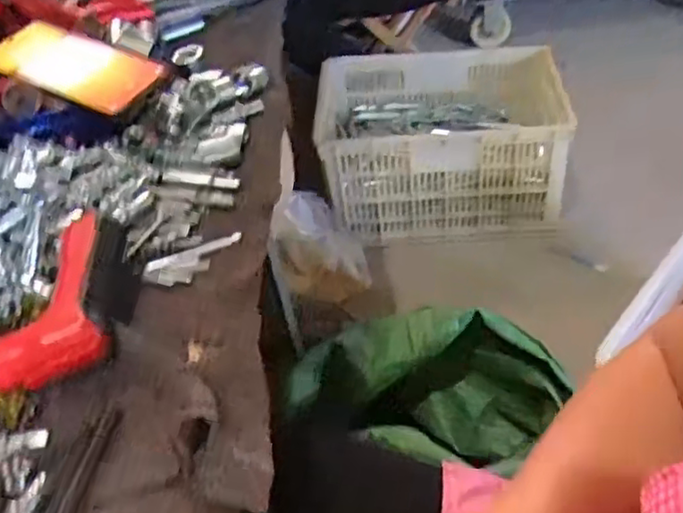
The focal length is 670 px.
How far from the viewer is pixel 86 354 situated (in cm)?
44.9

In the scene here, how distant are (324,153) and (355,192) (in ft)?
0.327

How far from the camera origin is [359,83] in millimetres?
1463

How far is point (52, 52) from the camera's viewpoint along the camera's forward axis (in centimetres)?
64.7

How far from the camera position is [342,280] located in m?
1.357

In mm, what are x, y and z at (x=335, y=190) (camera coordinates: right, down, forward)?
(-9, -130, 1320)

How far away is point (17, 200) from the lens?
0.541 metres

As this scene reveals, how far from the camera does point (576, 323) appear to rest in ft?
4.765

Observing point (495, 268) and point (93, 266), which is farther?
point (495, 268)

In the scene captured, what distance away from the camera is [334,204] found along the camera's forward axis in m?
1.331

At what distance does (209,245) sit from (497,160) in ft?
2.715

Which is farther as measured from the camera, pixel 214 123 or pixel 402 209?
pixel 402 209

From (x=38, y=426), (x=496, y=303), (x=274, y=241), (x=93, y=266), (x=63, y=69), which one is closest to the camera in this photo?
(x=38, y=426)

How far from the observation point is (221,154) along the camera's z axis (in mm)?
605

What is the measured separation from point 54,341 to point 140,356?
5.2 cm

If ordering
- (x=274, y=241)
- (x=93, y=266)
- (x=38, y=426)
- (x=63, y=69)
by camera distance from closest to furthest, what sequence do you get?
1. (x=38, y=426)
2. (x=93, y=266)
3. (x=63, y=69)
4. (x=274, y=241)

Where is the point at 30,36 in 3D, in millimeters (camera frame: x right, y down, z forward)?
(-291, -209, 664)

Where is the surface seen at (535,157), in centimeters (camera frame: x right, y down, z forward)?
(37.0, -18.9, 124.0)

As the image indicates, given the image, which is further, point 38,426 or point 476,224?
point 476,224

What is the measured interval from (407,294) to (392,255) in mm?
96

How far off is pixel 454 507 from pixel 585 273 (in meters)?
1.009

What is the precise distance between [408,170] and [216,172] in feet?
2.410

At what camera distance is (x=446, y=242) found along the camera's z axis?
135.7 cm
